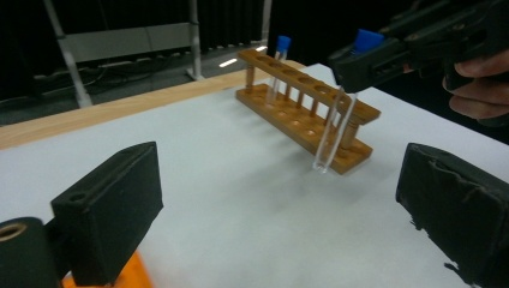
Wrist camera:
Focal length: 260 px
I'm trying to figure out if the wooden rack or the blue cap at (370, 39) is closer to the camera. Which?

The blue cap.

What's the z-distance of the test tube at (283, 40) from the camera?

36.9 centimetres.

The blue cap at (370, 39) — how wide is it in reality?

1.5 centimetres.

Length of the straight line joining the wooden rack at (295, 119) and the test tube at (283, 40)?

11.8 centimetres.

